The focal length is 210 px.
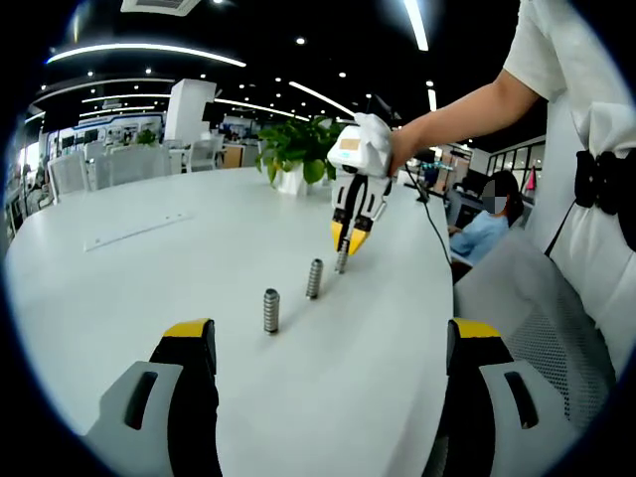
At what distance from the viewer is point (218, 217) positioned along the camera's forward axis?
0.466 m

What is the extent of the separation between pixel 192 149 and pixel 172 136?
9.324 feet

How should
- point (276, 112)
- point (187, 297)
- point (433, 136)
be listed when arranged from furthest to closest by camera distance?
point (276, 112), point (433, 136), point (187, 297)

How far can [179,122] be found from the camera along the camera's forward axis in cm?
380.5

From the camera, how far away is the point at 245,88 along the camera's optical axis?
490.0 cm

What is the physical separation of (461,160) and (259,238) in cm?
623.4

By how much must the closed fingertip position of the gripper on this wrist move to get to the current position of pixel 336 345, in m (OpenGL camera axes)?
(0.008, -0.067, -0.094)

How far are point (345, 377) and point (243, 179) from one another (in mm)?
917

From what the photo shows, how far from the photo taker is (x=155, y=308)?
183 mm

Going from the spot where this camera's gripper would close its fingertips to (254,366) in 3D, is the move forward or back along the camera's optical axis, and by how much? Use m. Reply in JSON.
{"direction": "forward", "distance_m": 0.049}

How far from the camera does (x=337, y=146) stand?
255 mm

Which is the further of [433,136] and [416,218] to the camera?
[416,218]

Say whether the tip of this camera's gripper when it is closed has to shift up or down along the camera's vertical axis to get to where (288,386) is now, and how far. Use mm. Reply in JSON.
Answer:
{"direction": "down", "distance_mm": 82}

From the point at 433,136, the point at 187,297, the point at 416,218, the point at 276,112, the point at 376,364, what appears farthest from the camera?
the point at 276,112

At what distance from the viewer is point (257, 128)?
5.640 m

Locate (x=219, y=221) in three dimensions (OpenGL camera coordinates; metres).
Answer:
(-0.251, 0.027, -0.447)

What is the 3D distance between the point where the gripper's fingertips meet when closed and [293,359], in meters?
0.104

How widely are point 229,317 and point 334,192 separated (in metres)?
0.233

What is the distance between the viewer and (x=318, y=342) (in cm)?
21.0

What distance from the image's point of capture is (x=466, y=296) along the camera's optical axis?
11.86 inches

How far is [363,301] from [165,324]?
265 millimetres

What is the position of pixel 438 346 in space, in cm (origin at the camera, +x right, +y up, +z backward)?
(14.6, -14.8, -21.6)

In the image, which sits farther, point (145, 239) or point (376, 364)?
point (145, 239)

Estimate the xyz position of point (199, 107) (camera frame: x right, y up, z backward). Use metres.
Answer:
(-3.362, 3.298, -4.083)

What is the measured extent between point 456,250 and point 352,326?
3.371 ft

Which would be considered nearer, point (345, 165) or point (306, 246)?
point (345, 165)

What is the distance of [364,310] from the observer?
0.888ft
